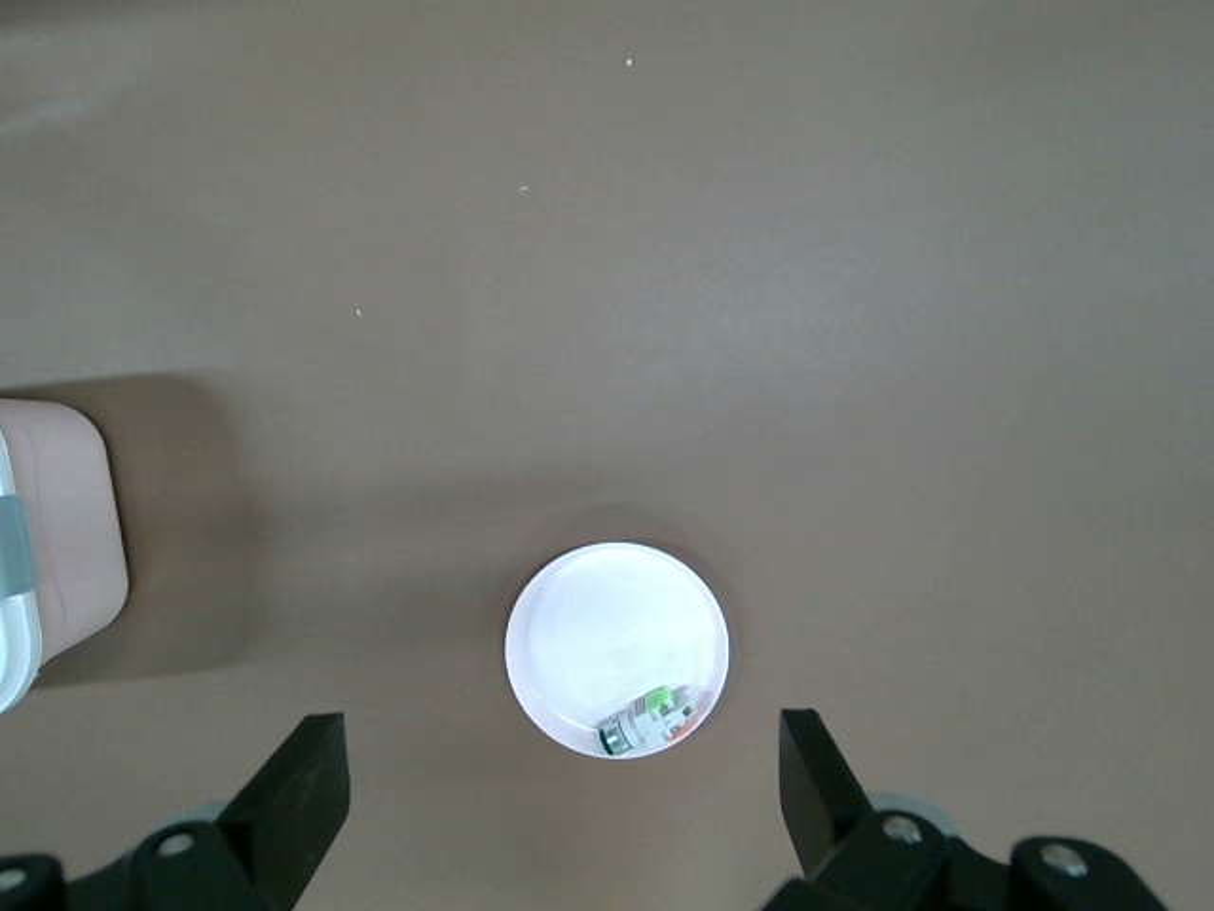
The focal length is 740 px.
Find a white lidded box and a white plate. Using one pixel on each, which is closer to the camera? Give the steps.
White lidded box: pixel (48, 551), depth ≈ 50.9 cm
White plate: pixel (598, 634), depth ≈ 61.4 cm
Comparison: 50.9 < 61.4
Closer: white lidded box
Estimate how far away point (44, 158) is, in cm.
59.3
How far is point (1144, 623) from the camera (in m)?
0.611
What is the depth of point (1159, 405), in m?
0.594
